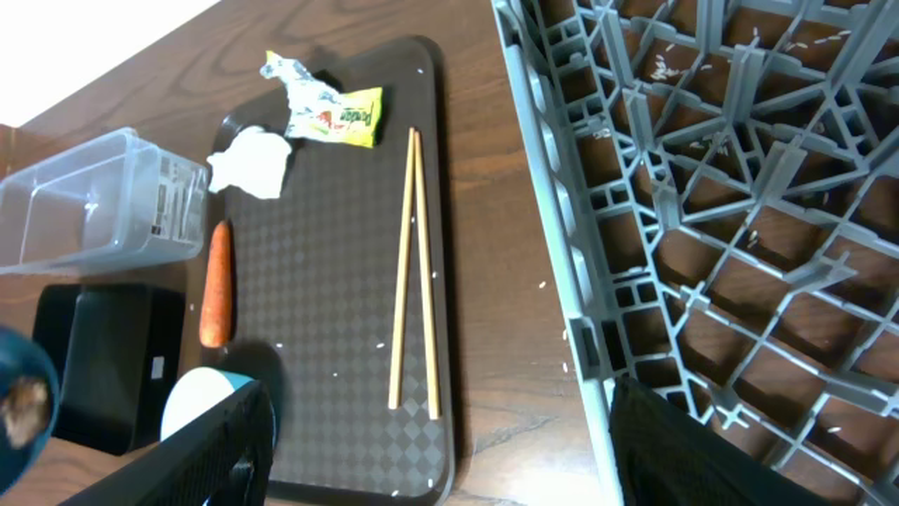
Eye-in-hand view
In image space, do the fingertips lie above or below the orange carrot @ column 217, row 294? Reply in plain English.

In the frame, the fingertips are below the orange carrot @ column 217, row 294.

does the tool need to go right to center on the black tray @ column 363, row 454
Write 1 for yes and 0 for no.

0

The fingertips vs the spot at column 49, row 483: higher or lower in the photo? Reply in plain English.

In the photo, the fingertips appear higher than the spot at column 49, row 483.

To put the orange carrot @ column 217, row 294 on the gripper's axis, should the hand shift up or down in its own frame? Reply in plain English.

To aim directly at the orange carrot @ column 217, row 294, the end effector must shift, in its own frame, down.

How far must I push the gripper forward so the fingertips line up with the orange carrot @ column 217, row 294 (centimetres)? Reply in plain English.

In the gripper's forward direction, the gap from the tips to the orange carrot @ column 217, row 294 measures 33.6 cm.

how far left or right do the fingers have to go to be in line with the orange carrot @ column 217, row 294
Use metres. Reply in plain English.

Centering the tool tip on the orange carrot @ column 217, row 294 calls for a sideways translation of 0.239 m left.

